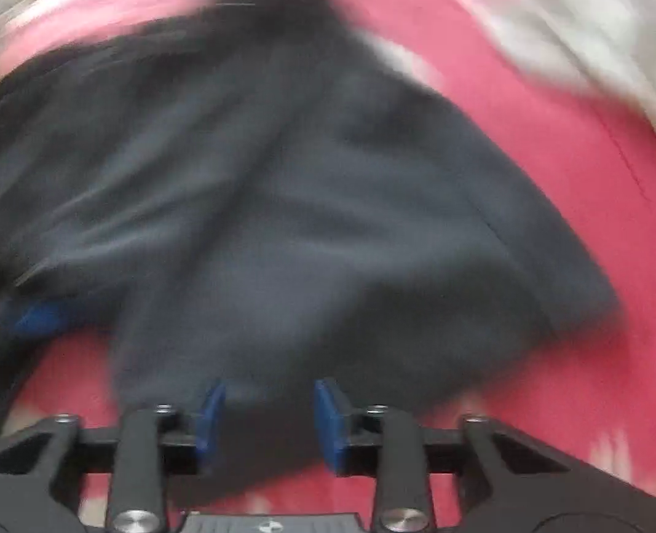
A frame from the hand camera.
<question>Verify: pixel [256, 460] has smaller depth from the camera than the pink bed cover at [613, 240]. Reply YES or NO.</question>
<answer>YES</answer>
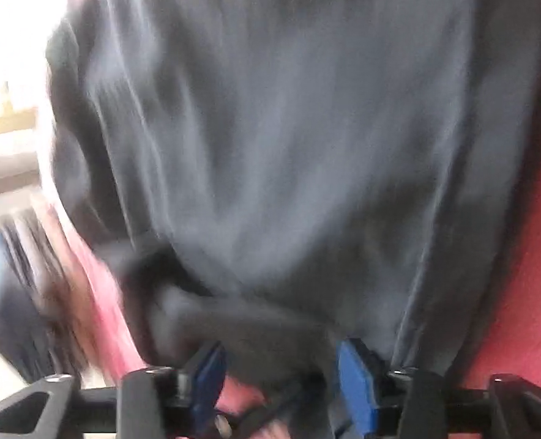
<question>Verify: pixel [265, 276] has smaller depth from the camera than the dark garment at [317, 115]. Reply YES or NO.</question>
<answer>NO</answer>
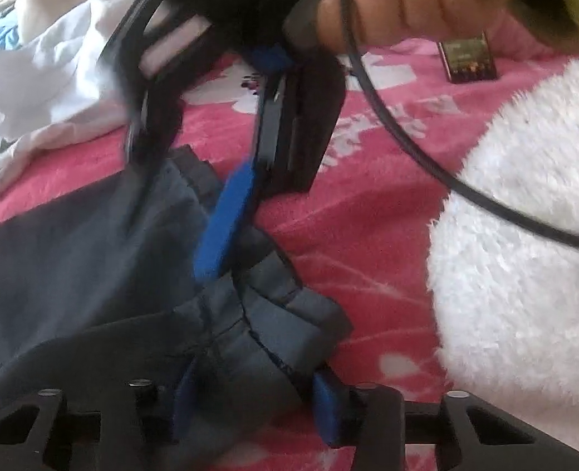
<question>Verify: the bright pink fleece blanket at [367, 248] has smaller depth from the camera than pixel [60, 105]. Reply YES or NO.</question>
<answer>YES</answer>
